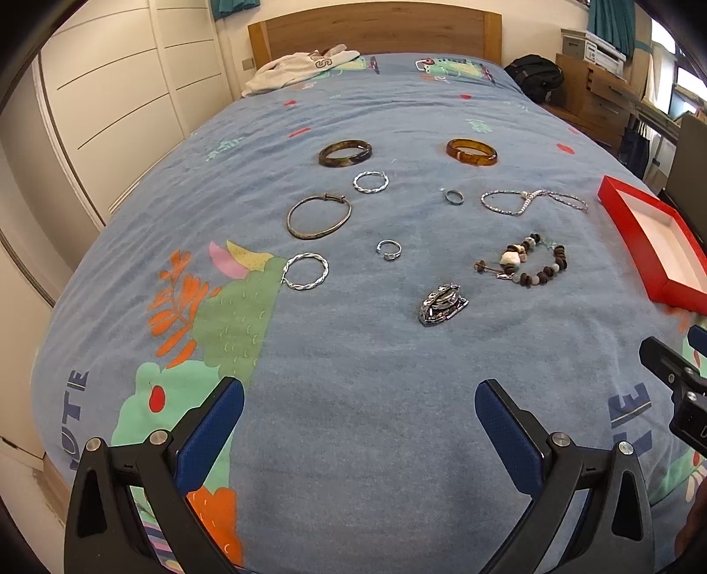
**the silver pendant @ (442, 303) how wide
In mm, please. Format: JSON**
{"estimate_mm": 24}

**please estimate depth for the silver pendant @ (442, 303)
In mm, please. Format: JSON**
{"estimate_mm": 195}

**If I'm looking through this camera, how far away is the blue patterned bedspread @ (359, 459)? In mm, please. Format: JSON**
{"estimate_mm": 139}

